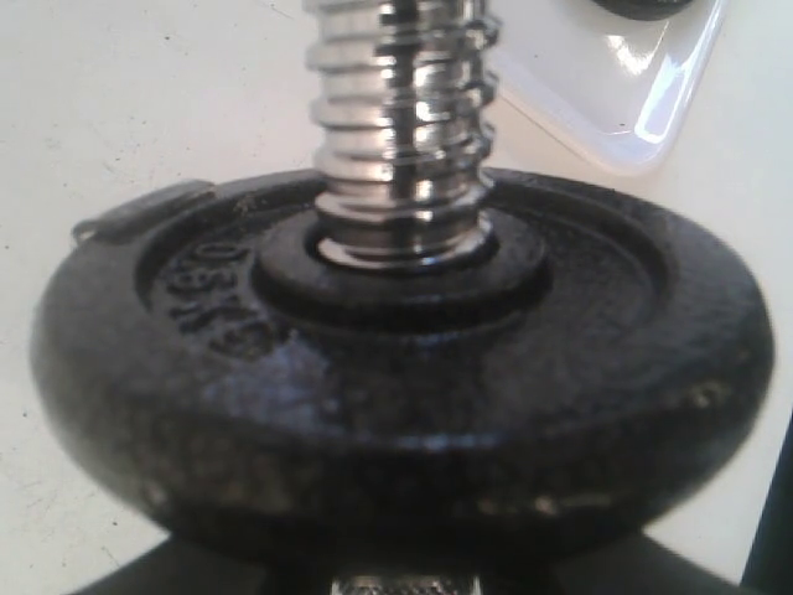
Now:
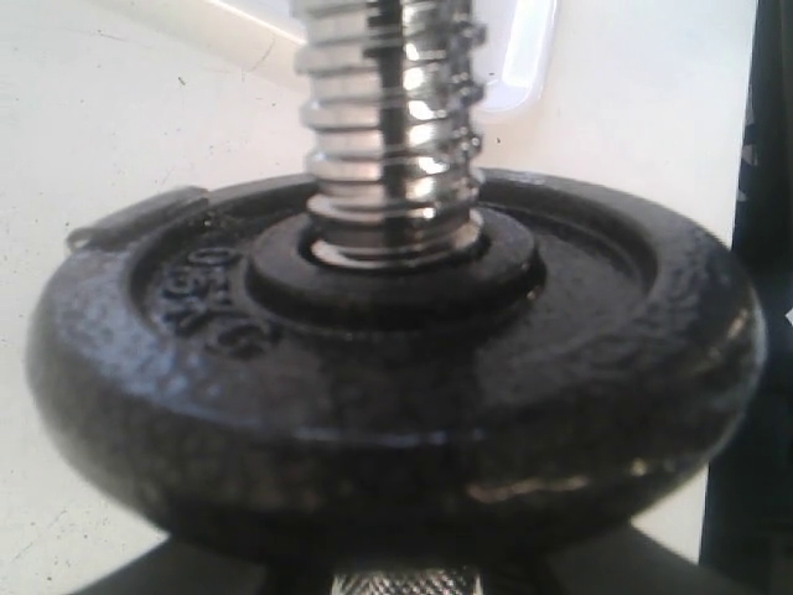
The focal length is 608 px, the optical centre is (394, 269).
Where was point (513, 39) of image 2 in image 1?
[649, 96]
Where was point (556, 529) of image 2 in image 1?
on the gripper
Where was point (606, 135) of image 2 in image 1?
[717, 211]
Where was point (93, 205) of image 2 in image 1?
[230, 171]
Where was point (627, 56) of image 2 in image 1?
[752, 137]
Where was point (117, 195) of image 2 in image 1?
[253, 166]
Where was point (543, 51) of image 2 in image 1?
[675, 115]
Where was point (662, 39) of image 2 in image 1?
[788, 128]
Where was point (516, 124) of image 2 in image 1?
[634, 180]
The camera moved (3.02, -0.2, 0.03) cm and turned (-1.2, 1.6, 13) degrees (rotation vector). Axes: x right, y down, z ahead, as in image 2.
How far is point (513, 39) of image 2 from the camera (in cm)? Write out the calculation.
Match in image 1: (649, 96)
Lens distortion: small
With the camera's turn undone = (649, 96) rotated by (1.2, -1.6, -13) degrees = (585, 33)
Parallax in x = 585 - 513 = 72 px
Pixels from centre = 585 - 394 = 191 px
Depth = (focal length * move right - pixels from centre * move ahead) / parallax = (608 * 3.02 - 191 * 0.03) / 72 = (1836.16 - 5.73) / 72 = 1830.43 / 72 = 25.4 cm
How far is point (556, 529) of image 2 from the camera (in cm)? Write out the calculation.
Match in image 1: it moves with the camera, so can't triangulate
Depth ≈ 6.5 cm
